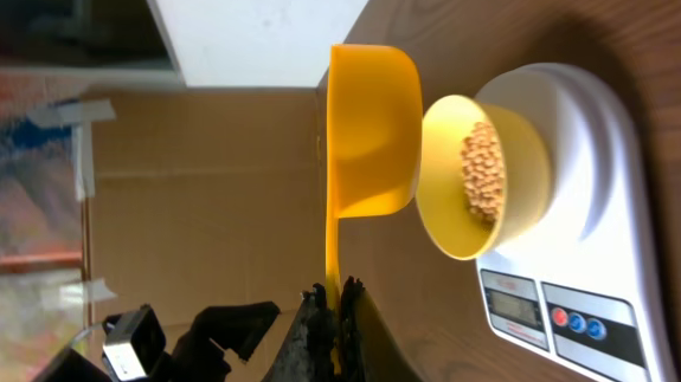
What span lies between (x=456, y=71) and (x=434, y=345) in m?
0.337

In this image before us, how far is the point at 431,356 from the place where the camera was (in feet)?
1.663

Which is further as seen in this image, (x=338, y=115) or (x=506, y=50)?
(x=506, y=50)

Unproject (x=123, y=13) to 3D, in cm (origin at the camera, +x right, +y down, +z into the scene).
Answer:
(-55.1, -45.2, 93.6)

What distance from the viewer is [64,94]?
897mm

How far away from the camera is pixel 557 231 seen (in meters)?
0.253

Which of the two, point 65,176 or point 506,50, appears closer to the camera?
point 506,50

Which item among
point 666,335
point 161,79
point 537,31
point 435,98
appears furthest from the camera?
point 161,79

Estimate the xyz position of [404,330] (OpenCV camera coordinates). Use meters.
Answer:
(0.095, 0.209, 0.584)

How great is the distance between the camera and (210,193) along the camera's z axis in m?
0.971

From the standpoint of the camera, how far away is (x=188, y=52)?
79.0cm

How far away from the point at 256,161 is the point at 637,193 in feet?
2.901

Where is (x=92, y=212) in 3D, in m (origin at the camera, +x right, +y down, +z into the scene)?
(-0.595, 0.051, 0.896)

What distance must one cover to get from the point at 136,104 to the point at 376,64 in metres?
0.991

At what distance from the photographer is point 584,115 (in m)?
0.229

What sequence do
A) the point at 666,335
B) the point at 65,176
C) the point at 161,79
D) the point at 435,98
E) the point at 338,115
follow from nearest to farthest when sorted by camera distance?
the point at 338,115 → the point at 666,335 → the point at 435,98 → the point at 65,176 → the point at 161,79

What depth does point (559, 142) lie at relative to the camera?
0.243m

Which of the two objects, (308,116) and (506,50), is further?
(308,116)

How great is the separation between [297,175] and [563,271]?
82.1 centimetres

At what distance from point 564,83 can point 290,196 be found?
2.738 feet

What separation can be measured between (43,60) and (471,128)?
1.040 metres

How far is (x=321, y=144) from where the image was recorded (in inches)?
41.69

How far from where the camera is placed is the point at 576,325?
0.266 metres
